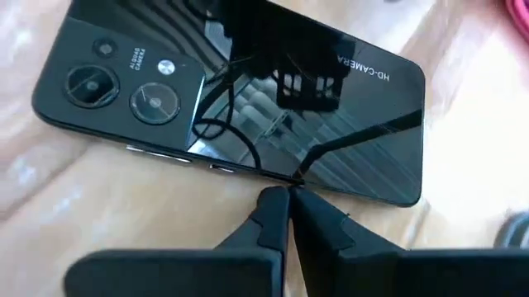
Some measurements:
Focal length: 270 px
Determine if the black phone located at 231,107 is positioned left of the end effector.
yes
